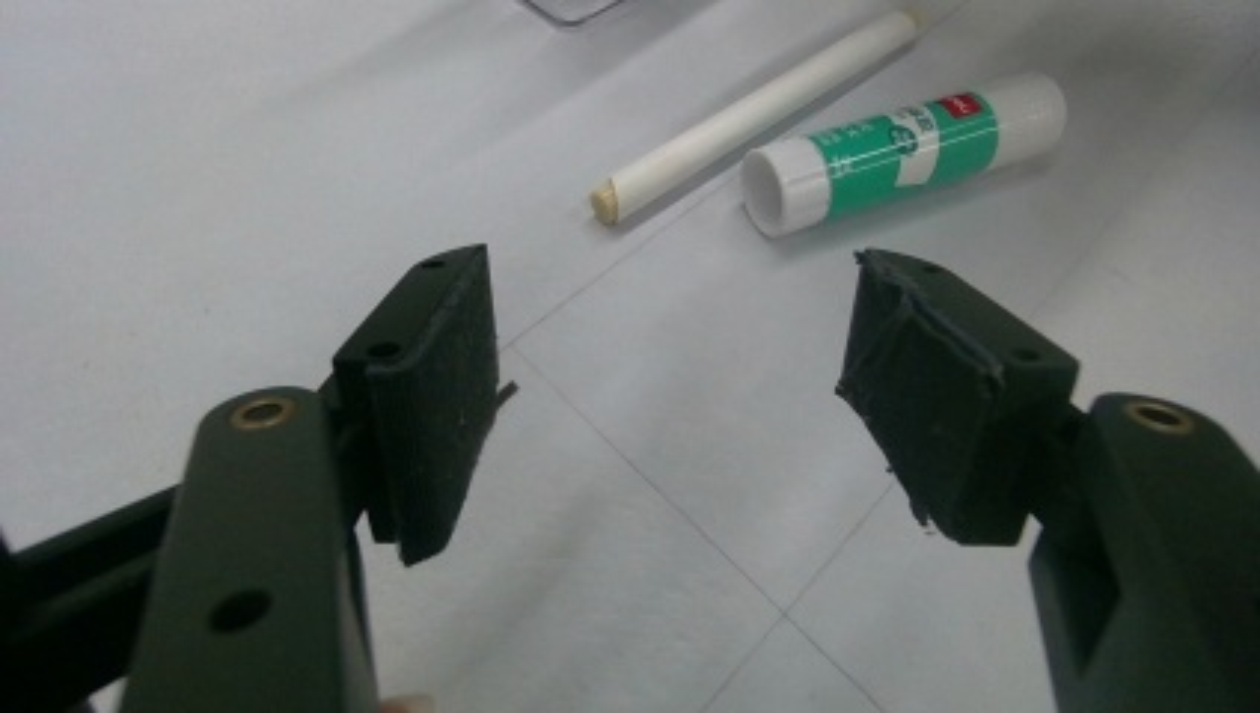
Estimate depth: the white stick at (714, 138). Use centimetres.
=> 19.7
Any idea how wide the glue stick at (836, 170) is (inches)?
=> 0.9
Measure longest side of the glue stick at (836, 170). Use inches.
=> 3.9
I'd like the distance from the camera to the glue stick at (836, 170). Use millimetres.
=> 173
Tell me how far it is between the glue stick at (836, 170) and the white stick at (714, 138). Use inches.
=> 1.6
